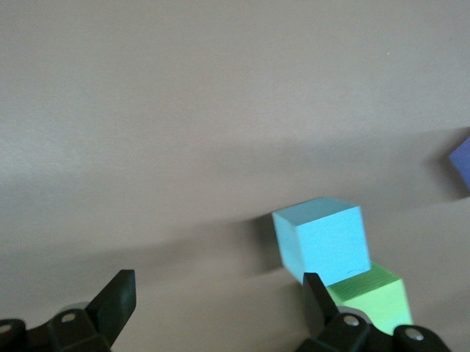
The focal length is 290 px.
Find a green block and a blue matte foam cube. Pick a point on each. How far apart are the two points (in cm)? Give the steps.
Green block: pixel (376, 292), depth ≈ 25.0 cm
Blue matte foam cube: pixel (320, 234), depth ≈ 22.9 cm
Gap in the image plane ≈ 7.9 cm
Depth gap = 25.0 - 22.9 = 2.1 cm
Total distance = √(gap in the image plane² + depth gap²) = √(7.9² + 2.1²) = 8.2 cm
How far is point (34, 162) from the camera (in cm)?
23.7
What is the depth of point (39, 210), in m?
0.240
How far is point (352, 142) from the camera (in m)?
0.296
